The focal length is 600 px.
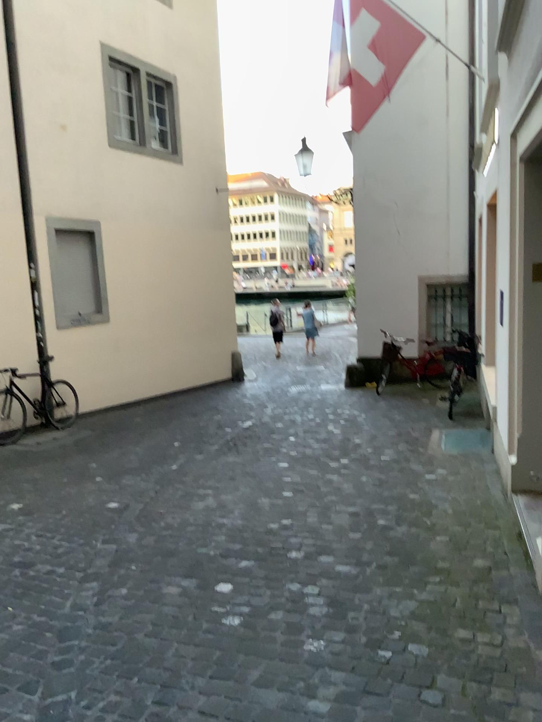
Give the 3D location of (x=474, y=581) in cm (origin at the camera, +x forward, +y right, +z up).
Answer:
(296, 101, -113)

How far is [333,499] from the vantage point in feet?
14.3

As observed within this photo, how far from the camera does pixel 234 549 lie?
3531 millimetres

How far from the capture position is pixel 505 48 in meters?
3.63

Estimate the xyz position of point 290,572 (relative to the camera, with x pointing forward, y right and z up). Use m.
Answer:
(3.17, 0.11, -1.16)

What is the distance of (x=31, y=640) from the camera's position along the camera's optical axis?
2703 mm

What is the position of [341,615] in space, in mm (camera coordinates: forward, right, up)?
(2686, 322, -1174)

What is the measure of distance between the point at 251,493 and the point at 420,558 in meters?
1.64

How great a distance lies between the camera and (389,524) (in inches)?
150

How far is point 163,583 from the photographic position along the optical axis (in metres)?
3.14

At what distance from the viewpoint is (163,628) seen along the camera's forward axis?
2.69m

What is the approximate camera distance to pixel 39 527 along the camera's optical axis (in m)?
4.13

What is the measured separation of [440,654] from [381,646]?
231 millimetres

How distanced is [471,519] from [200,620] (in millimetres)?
1939

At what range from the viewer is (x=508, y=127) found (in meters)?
3.90

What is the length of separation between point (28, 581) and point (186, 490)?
1.59m
